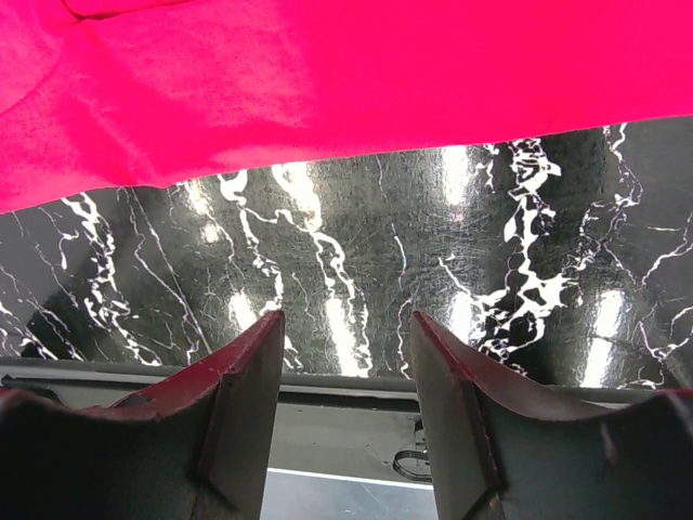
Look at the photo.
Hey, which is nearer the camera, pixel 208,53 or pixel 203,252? Pixel 208,53 is nearer the lens.
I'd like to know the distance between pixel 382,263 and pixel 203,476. Best guess: 22.3 cm.
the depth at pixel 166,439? It's 5.6 cm away.
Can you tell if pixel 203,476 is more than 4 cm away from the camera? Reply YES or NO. YES
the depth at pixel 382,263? 28.6 cm or so.
